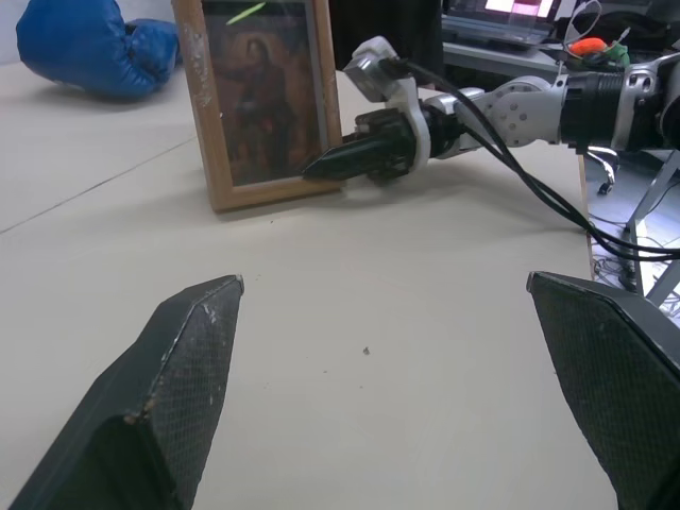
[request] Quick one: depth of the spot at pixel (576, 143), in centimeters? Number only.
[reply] 34.2
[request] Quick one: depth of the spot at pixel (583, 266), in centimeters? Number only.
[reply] 31.2
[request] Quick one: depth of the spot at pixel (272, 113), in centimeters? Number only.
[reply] 32.3
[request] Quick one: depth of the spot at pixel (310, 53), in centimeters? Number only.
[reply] 32.5
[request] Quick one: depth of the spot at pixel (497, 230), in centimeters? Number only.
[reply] 33.8
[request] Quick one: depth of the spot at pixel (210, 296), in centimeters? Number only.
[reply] 8.2
